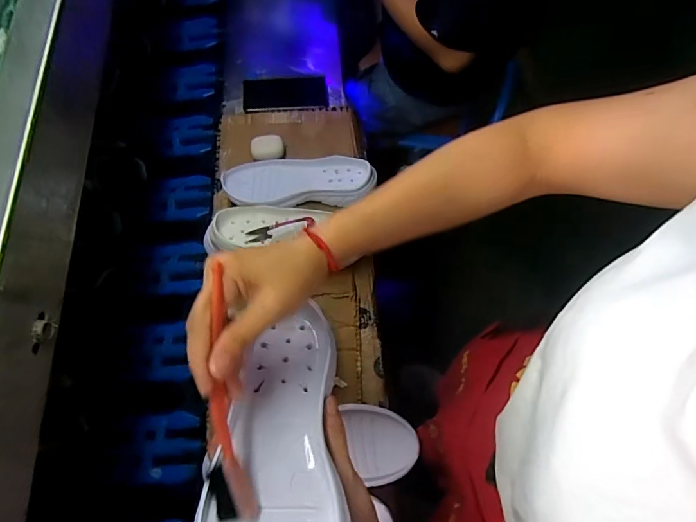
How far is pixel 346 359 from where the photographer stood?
0.624 meters

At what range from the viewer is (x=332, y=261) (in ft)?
1.084

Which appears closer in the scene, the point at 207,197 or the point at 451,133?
the point at 207,197

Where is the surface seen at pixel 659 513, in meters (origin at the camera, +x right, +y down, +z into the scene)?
(0.138, 0.112, 0.193)

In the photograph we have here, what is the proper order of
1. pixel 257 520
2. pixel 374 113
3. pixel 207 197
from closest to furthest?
pixel 257 520
pixel 207 197
pixel 374 113

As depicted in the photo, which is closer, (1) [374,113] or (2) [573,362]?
(2) [573,362]

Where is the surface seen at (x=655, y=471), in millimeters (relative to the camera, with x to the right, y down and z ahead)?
(142, 97, 201)

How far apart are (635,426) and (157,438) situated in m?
0.609

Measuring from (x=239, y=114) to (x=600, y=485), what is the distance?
0.788 m

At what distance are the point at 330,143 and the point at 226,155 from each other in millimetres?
190

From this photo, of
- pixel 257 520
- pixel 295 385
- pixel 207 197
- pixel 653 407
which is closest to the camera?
pixel 653 407

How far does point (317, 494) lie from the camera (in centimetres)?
29.9

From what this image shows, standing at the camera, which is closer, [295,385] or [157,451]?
[295,385]

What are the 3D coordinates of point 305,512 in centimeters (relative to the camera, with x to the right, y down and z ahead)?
(-2.9, 16.9, 29.2)

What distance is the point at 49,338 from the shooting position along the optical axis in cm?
33.3

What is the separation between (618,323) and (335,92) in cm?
72.9

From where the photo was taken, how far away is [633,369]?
8.76 inches

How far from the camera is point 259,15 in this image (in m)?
1.080

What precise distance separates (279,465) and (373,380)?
318 mm

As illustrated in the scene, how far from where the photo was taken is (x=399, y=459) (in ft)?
1.808

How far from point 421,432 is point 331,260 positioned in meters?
0.493

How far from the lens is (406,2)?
2.331 feet

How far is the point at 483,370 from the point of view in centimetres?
51.8
